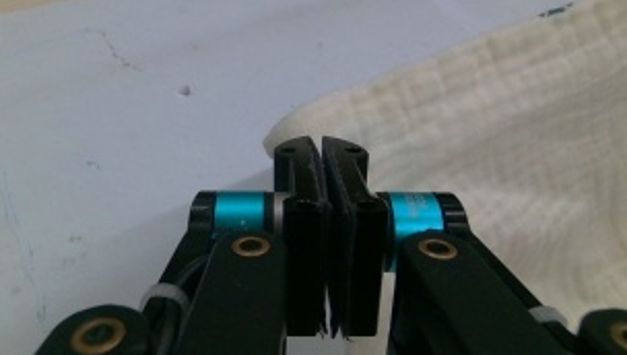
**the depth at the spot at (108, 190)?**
It's roughly 18.3 cm from the lens.

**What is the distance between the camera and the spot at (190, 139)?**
20.6 cm from the camera.

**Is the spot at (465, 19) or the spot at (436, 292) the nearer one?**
The spot at (436, 292) is nearer the lens.

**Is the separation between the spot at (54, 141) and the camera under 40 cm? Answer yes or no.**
yes

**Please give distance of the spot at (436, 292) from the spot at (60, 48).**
roughly 23.1 cm

